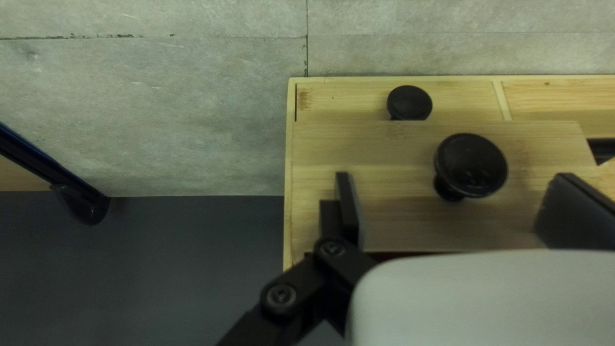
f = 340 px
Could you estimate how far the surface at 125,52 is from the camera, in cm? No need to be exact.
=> 25
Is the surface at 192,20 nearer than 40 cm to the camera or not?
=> yep
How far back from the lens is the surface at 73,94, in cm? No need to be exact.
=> 30
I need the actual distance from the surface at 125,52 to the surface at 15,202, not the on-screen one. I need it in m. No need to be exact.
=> 0.45
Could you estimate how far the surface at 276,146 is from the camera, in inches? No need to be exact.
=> 15
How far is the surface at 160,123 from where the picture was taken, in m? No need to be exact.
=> 0.34
